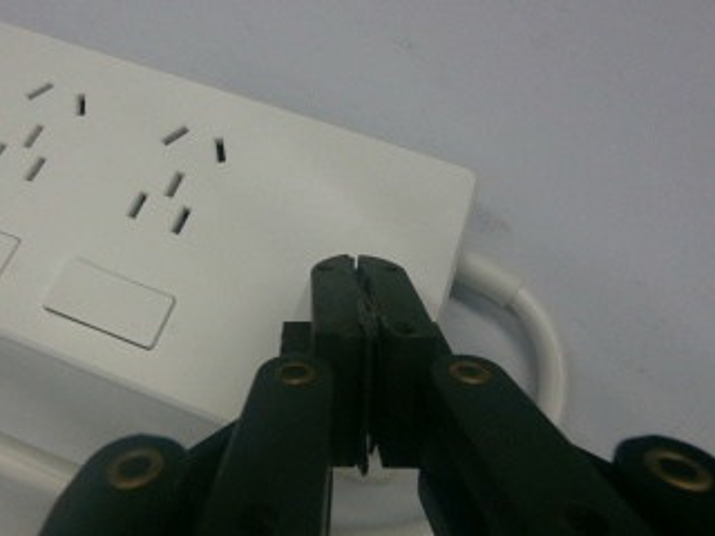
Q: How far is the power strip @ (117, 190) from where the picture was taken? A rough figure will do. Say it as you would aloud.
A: five inches
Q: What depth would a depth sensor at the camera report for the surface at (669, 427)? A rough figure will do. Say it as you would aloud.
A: five inches
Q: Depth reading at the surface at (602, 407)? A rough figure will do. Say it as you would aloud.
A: five inches
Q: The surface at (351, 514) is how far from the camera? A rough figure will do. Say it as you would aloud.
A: five inches
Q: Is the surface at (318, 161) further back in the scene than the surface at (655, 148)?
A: no
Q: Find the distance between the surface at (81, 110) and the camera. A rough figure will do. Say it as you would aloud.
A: five inches
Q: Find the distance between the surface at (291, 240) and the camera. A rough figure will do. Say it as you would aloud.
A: five inches
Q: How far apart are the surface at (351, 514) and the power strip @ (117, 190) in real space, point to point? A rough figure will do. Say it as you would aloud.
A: four inches
